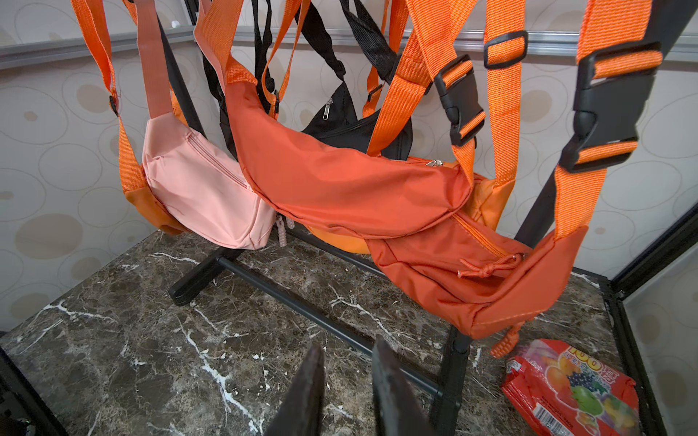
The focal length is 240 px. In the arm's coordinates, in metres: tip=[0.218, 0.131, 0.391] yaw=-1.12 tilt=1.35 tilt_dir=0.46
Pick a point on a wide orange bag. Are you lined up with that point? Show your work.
Wide orange bag: at (425, 212)
Going straight down, the gripper lands: below the image
Gap right in the image ≈ 0.075 m
Gap up in the image ≈ 0.152 m
Image right, in the arm's axes = (cos(yaw), sin(yaw)) = (cos(-1.12), sin(-1.12)) = (0.436, -0.900)
Image up, in the arm's axes = (-sin(yaw), cos(yaw)) = (0.900, 0.436)
Move = gap right * image right + gap up * image up = 0.075 * (0.436, -0.900) + 0.152 * (0.900, 0.436) = (0.170, -0.001) m
Goal = tip + move = (0.218, 0.131) + (0.170, -0.001) = (0.388, 0.130) m
Length of the move = sqrt(0.170^2 + (-0.001)^2) = 0.170 m
Lined up (within 0.02 m)? 0.170 >= 0.02, so no
